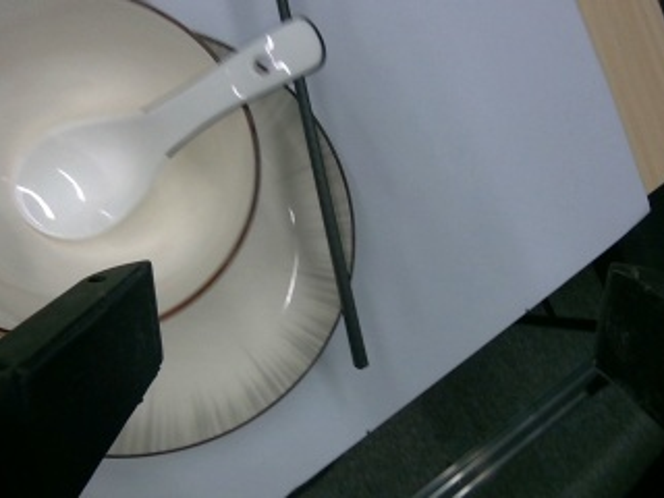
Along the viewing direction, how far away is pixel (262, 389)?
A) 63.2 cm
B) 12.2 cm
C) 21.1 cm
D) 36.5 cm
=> C
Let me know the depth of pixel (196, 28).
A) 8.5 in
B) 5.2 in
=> A
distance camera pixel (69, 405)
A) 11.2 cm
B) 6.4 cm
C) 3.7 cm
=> B
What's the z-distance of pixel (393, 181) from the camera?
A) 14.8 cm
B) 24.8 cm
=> B
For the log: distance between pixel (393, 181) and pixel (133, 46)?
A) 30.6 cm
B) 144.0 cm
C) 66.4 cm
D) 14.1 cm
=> D
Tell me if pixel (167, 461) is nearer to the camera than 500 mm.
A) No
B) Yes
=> B
